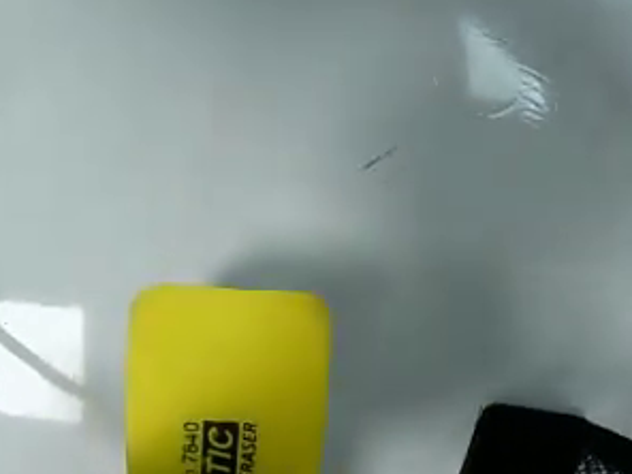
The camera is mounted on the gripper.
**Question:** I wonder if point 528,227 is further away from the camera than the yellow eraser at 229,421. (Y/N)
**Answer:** Y

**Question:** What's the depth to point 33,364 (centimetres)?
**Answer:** 14.2 centimetres

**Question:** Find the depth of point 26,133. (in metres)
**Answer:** 0.149 metres

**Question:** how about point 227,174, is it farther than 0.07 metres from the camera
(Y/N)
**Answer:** Y

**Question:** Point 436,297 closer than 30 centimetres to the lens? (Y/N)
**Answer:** Y

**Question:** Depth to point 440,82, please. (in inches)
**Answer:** 7.3 inches

